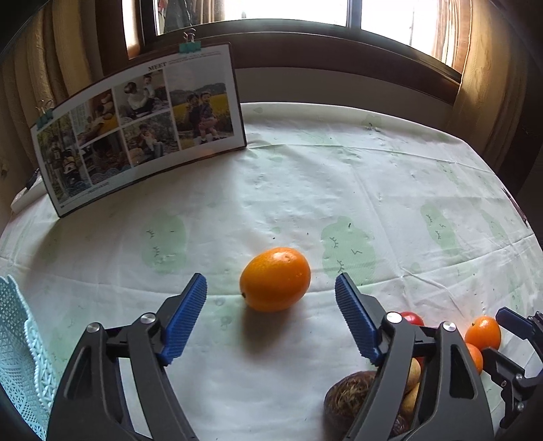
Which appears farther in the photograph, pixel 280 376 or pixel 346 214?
pixel 346 214

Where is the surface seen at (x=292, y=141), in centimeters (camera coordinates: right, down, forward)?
(3.0, -10.8, 26.4)

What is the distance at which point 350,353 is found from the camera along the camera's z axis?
4.27 inches

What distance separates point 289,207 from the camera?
0.619 feet

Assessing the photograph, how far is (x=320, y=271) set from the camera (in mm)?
148

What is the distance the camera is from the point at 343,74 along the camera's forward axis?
482 millimetres

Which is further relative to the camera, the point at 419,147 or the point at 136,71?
the point at 419,147

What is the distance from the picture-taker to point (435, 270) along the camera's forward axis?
141 mm

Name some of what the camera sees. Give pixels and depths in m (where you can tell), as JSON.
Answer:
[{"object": "tablecloth", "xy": [339, 190], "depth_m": 0.204}, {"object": "pale blue lattice basket", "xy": [17, 339]}, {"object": "lone orange", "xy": [275, 279], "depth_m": 0.112}, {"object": "photo board", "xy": [136, 126], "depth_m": 0.188}]

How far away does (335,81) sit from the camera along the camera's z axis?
49.9 centimetres

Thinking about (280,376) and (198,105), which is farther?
(198,105)

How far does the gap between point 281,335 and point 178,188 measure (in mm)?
176

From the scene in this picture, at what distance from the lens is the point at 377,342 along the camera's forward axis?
62 mm

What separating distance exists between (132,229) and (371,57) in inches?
28.75

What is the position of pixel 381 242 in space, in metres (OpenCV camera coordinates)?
(0.097, 0.017, 0.163)

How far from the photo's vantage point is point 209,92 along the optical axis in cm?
20.5

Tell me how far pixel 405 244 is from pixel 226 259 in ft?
0.509

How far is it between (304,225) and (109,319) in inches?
7.16
